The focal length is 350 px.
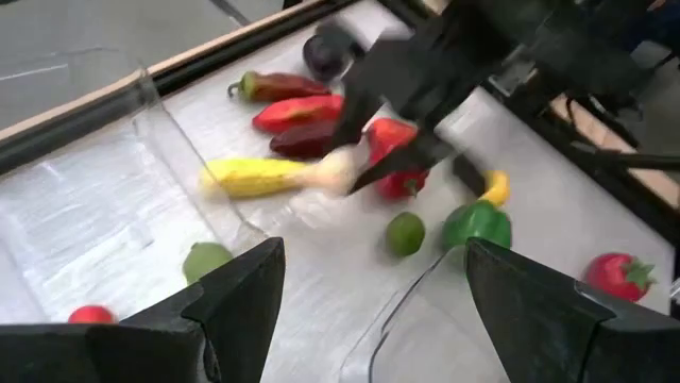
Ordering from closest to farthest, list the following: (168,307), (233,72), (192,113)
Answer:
(168,307)
(192,113)
(233,72)

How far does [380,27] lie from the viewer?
63.5 centimetres

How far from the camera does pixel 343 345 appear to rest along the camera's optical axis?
0.356 m

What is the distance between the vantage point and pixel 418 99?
21.8 centimetres

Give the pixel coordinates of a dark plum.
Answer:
[323,53]

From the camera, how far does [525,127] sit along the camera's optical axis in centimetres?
63.5

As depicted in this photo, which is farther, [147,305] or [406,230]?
[406,230]

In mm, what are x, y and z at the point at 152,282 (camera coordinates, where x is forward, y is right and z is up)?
(329, -184, -84)

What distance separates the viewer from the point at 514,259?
0.285 feet

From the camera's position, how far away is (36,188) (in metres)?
0.333

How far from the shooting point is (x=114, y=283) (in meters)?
0.319

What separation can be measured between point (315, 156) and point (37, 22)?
1.744 m

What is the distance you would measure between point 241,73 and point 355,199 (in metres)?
0.236

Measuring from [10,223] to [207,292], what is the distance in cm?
37.1

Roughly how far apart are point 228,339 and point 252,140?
38.9cm

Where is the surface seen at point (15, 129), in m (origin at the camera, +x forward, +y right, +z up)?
(0.324, -0.311, 0.063)

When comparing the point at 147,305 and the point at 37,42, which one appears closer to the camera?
the point at 147,305

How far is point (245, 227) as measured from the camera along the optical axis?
382 millimetres
